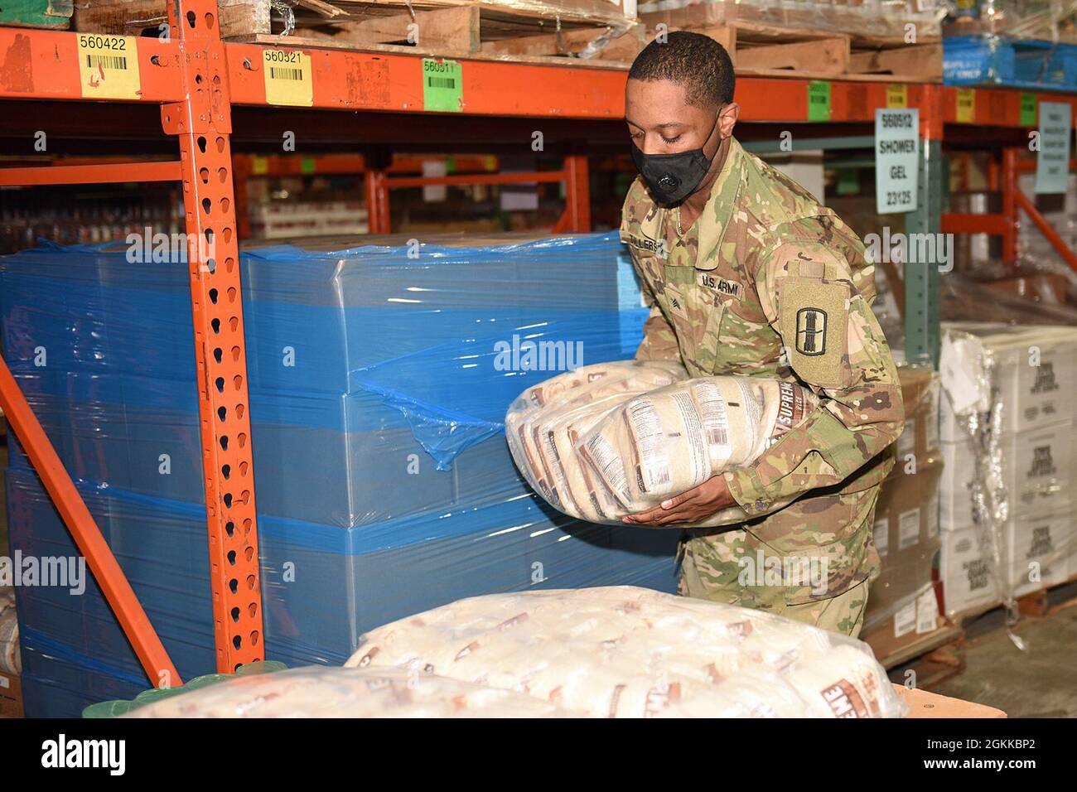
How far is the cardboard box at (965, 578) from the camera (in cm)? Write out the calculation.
Opposite edges: (970, 527), (970, 614)
Physical size ~ 36.6 cm
Apparent size = 614 - 527 = 87 px
Focal length ~ 1100 px
Distance from the camera = focal length * physical size / apparent size = 1100 * 36.6 / 87 = 462.8 cm
